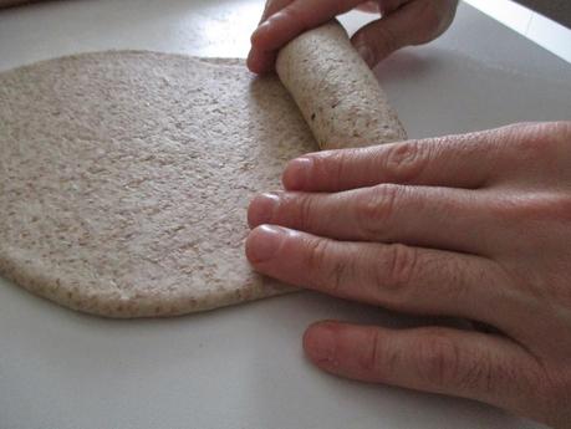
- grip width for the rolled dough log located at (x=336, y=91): 3.2cm
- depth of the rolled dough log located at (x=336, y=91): 34.0cm
